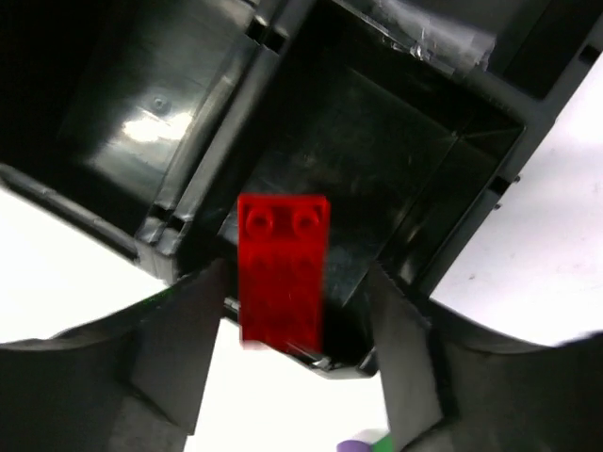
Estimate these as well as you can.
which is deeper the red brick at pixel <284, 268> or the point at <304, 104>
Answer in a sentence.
The point at <304, 104> is deeper.

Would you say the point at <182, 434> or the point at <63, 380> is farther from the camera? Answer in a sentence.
The point at <182, 434> is further.

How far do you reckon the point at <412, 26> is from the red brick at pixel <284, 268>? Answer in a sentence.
I get 109mm.

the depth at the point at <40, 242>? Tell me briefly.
252mm from the camera.

